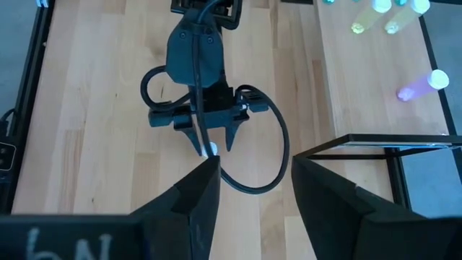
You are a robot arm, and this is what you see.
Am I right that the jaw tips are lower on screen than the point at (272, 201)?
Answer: No
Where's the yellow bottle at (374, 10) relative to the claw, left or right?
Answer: Right
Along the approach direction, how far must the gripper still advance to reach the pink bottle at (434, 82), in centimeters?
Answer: 22.5 cm
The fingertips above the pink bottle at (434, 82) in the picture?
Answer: No
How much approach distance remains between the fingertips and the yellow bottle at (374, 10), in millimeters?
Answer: 290 mm
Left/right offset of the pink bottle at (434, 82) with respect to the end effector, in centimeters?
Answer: Right by 27.3 cm
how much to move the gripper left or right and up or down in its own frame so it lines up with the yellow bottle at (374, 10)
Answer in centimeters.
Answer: Right by 20.6 cm and up by 10.1 cm
